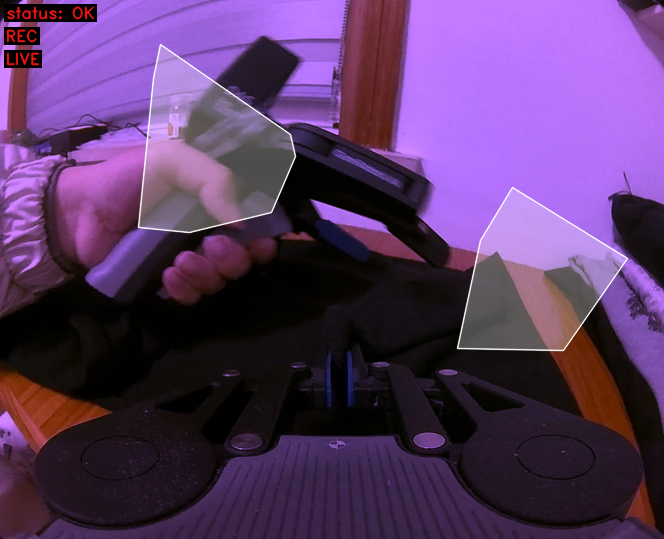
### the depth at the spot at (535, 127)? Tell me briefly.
The spot at (535, 127) is at a depth of 11.8 inches.

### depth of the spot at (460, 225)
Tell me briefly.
The spot at (460, 225) sits 15.1 inches from the camera.

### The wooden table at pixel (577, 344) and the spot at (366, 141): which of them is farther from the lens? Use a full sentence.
When the wooden table at pixel (577, 344) and the spot at (366, 141) are compared by camera distance, the farther is the spot at (366, 141).

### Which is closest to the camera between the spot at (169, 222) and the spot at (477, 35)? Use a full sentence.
In this photo, of the spot at (169, 222) and the spot at (477, 35), the one closer to the camera is the spot at (169, 222).

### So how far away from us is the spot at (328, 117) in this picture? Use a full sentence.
Looking through the camera, the spot at (328, 117) is about 17.9 inches away.

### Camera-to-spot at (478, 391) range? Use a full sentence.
In camera coordinates, the spot at (478, 391) has a depth of 3.2 inches.

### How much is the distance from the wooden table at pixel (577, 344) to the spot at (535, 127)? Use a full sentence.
The distance separating the wooden table at pixel (577, 344) and the spot at (535, 127) is roughly 10.4 inches.

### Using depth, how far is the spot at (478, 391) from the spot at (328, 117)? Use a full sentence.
The distance of the spot at (478, 391) from the spot at (328, 117) is about 18.9 inches.

